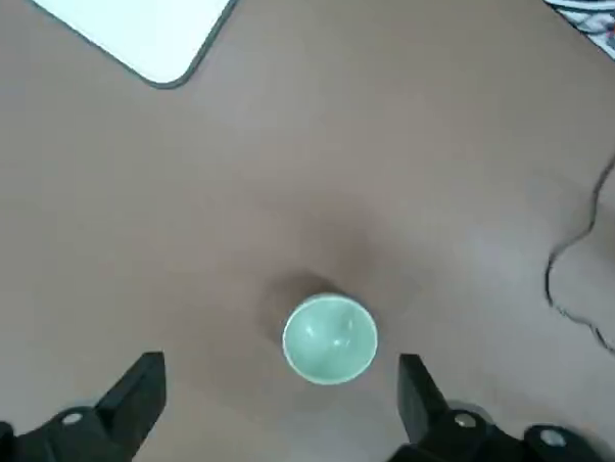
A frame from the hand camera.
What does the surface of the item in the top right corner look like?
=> It has a mixed pattern of dark and light areas, with pale and dark bands along its edge.
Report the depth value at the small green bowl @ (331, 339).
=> 53.9 cm
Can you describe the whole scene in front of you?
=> I'm looking down at a plain beige-brown surface with a small pale green bowl on it, just ahead of my two black gripper fingers. A white panel with a dark rounded edge pokes in at the top left, and a dark cord winds along the right side. A bit of something patterned shows in the top right corner.
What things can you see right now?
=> I can see a small green bowl, part of a white panel with a dark edge, a thin dark cord, a patterned item in the corner and my black gripper fingers.
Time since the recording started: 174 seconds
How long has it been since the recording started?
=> It has been 174 seconds since the recording started.
